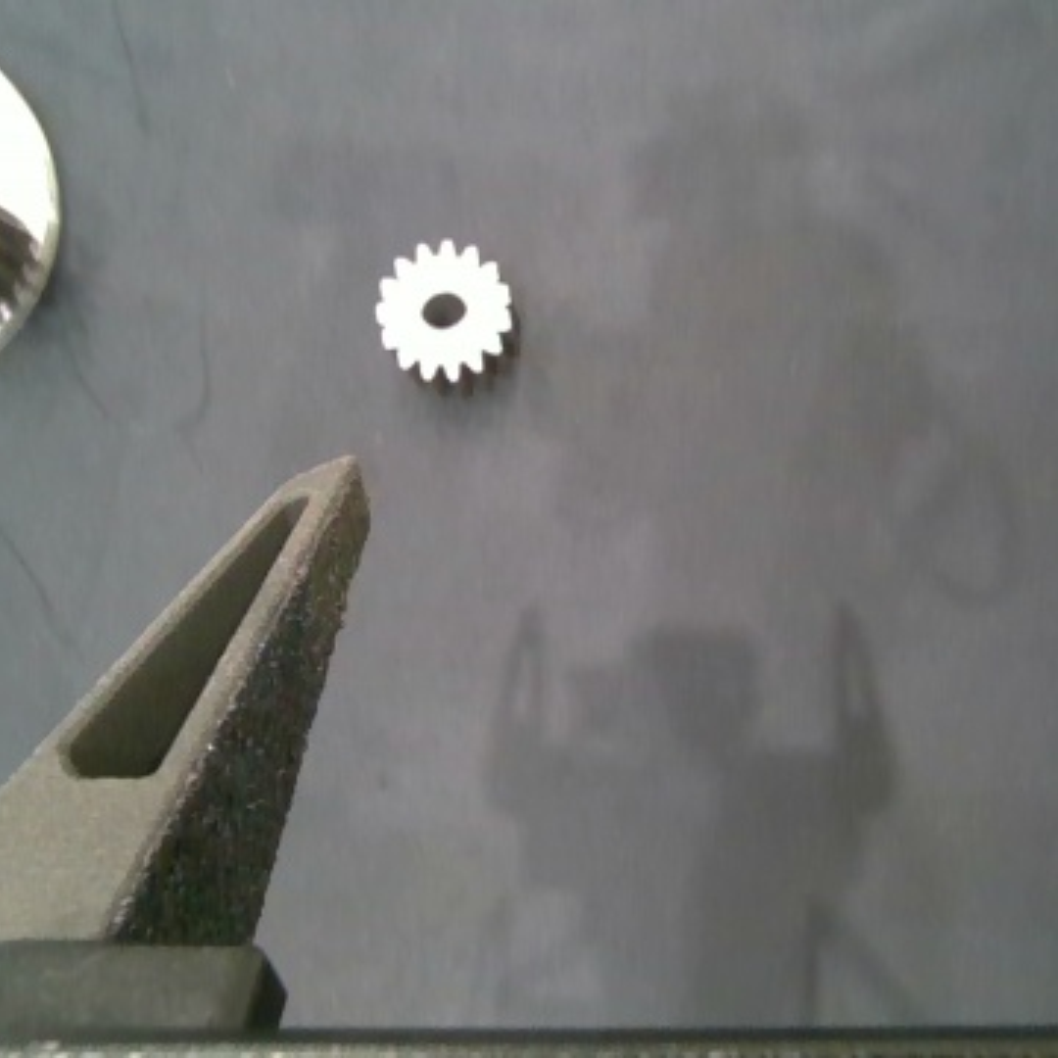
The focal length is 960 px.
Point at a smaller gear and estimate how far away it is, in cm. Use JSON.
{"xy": [442, 312], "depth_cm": 30.7}
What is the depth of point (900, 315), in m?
0.323
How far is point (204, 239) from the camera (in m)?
0.328
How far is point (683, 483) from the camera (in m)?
0.319
